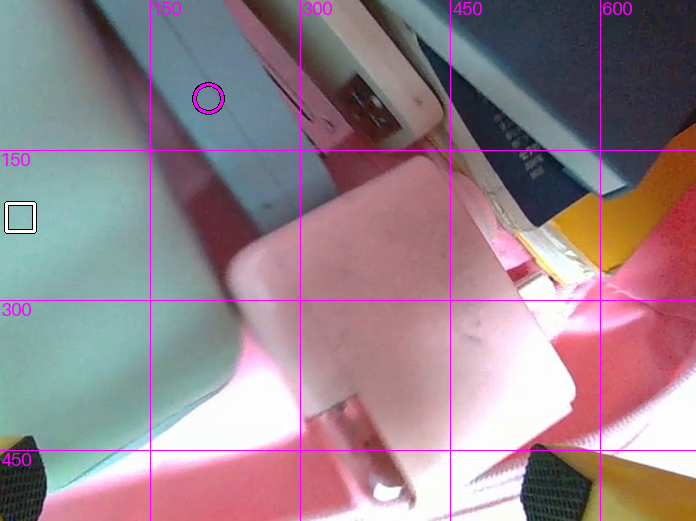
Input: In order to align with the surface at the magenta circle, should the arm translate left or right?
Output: left
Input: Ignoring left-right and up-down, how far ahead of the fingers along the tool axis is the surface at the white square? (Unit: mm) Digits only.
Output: 47
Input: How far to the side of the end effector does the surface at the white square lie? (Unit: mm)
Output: 62 to the left
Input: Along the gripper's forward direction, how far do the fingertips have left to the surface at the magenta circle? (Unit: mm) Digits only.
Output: 84
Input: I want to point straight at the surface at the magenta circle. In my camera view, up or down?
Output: up
